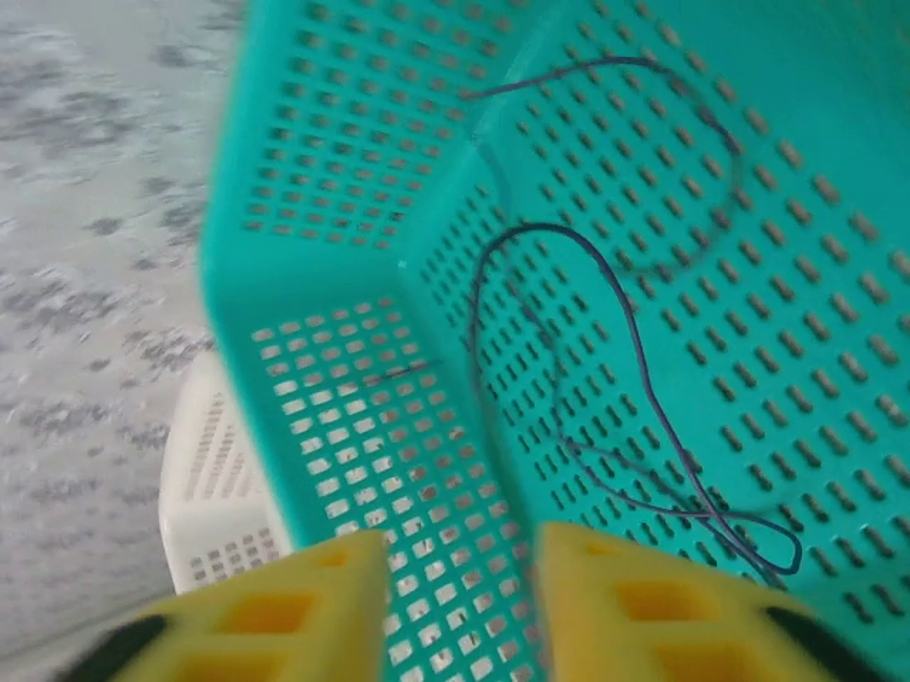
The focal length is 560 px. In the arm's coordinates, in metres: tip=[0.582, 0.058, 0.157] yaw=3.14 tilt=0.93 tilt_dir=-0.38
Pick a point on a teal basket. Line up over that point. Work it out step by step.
Teal basket: at (364, 183)
Spot straight below the gripper: (786, 409)
Gap right in the image ≈ -0.174 m
Gap up in the image ≈ 0.088 m
Image right, in the arm's axes = (cos(yaw), sin(yaw)) = (cos(3.14), sin(3.14)) = (-1.000, 0.002)
Image up, in the arm's axes = (-sin(yaw), cos(yaw)) = (-0.002, -1.000)
Move = gap right * image right + gap up * image up = -0.174 * (-1.000, 0.002) + 0.088 * (-0.002, -1.000) = (0.174, -0.088) m
Goal = tip + move = (0.582, 0.058) + (0.174, -0.088) = (0.756, -0.030) m
Length of the move = sqrt(0.174^2 + (-0.088)^2) = 0.195 m
Already lined up (within 0.02 m)? 0.195 >= 0.02, so no
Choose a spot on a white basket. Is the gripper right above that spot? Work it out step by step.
White basket: at (222, 529)
Spot straight below the gripper: (786, 409)
Gap right in the image ≈ -0.396 m
Gap up in the image ≈ -0.165 m
Image right, in the arm's axes = (cos(yaw), sin(yaw)) = (cos(3.14), sin(3.14)) = (-1.000, 0.002)
Image up, in the arm's axes = (-sin(yaw), cos(yaw)) = (-0.002, -1.000)
Move = gap right * image right + gap up * image up = -0.396 * (-1.000, 0.002) + (-0.165) * (-0.002, -1.000) = (0.396, 0.164) m
Goal = tip + move = (0.582, 0.058) + (0.396, 0.164) = (0.978, 0.222) m
Length of the move = sqrt(0.396^2 + 0.164^2) = 0.429 m
Lined up (within 0.02 m)? 0.429 >= 0.02, so no
